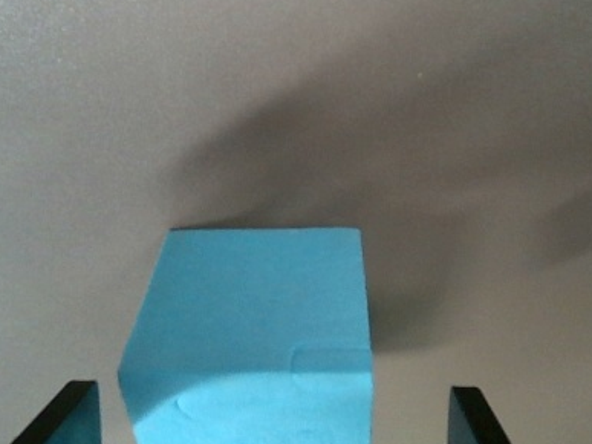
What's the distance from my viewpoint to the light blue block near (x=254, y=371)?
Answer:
0.140 m
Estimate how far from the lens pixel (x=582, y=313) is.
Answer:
0.202 m
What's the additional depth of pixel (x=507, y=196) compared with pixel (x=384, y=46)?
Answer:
0.024 m
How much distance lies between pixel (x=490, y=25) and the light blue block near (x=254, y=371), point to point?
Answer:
0.104 m
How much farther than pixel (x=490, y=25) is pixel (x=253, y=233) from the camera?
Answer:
0.034 m
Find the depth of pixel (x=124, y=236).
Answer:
0.190 m
